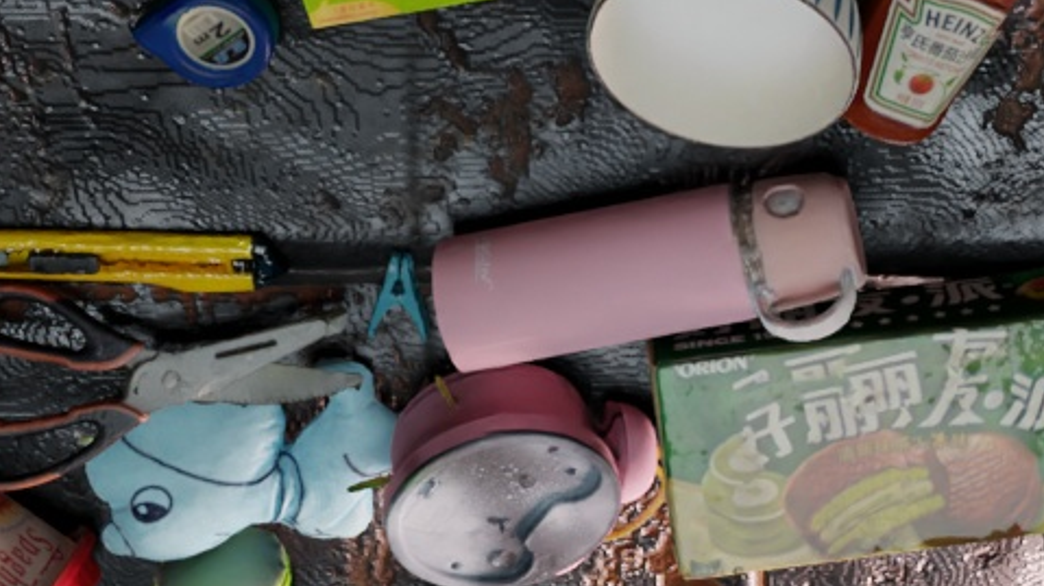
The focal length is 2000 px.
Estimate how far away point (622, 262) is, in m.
0.90
